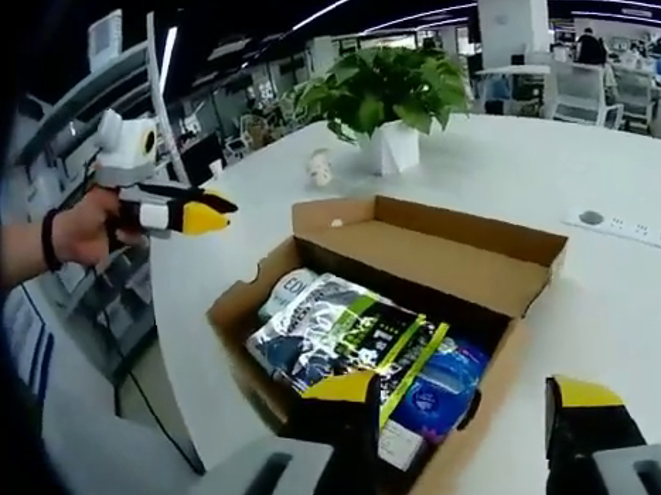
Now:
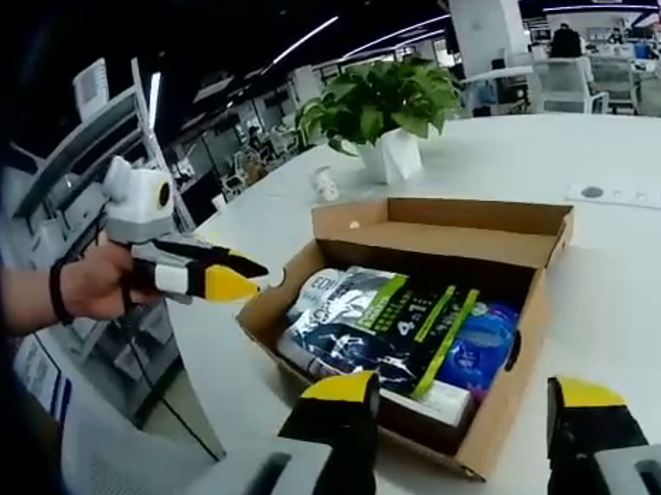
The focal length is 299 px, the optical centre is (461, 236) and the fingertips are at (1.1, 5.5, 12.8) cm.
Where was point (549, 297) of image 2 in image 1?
[527, 336]
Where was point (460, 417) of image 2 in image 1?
[411, 463]
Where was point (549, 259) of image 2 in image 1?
[533, 302]
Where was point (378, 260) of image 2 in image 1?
[352, 271]
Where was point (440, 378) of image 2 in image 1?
[396, 418]
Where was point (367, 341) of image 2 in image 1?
[329, 363]
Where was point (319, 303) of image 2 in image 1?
[287, 309]
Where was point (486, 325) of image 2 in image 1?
[450, 367]
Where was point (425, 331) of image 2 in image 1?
[387, 362]
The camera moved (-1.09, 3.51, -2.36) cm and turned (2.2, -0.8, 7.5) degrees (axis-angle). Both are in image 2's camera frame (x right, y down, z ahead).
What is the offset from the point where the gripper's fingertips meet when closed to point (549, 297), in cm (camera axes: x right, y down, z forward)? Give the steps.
Same point in image 1: (527, 336)
Lens distortion: small
With the camera's turn undone = (527, 336) rotated by (-2.2, 0.8, -7.5) degrees = (546, 339)
Shift in y = 339 − 297 = 42 px
Pixels from centre = 339 − 236 = 103 px
Depth = (focal length × move down − pixels from centre × move ahead) ÷ shift = (299 × 3.51 − 103 × (-2.36)) ÷ 42 = (1049.49 − (-243.08)) ÷ 42 = 1292.57 ÷ 42 = 30.8 cm
Right of the camera ≈ 9.5 cm
Down from the camera ≈ 6.6 cm
Offset = (right, down, depth) − fingertips = (9.5, 6.6, 30.8) − (1.1, 5.5, 12.8) = (8.4, 1.1, 18.0) cm
Would the fingertips close on that exact spot? no
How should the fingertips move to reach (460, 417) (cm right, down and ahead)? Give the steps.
Same point in image 1: (411, 463)
Lens distortion: too large to triangulate
Depth by eye ≈ 16.2 cm
Right of the camera ≈ 0.0 cm
Down from the camera ≈ 11.3 cm
Offset = (right, down, depth) − fingertips = (0.0, 11.3, 16.2) − (1.1, 5.5, 12.8) = (-1.1, 5.8, 3.4) cm
Would the fingertips close on that exact spot? no
